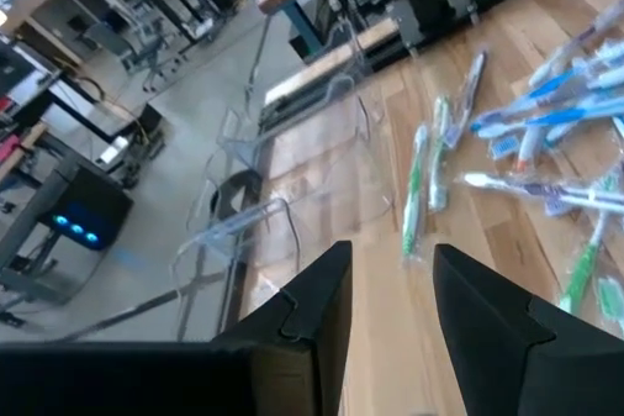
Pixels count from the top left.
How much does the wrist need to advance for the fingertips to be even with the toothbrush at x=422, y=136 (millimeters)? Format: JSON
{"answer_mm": 408}

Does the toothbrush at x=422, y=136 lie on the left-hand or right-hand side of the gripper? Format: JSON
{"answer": "right"}

